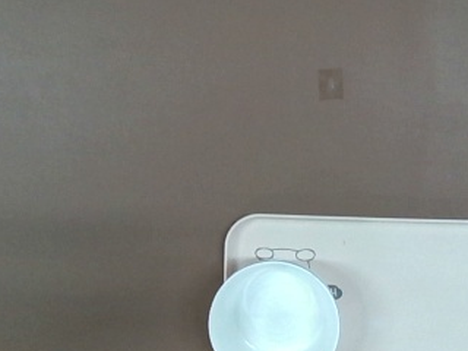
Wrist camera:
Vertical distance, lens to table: 561 millimeters
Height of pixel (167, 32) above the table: 0 millimeters
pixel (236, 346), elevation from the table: 37 millimeters
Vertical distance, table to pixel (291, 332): 19 millimeters
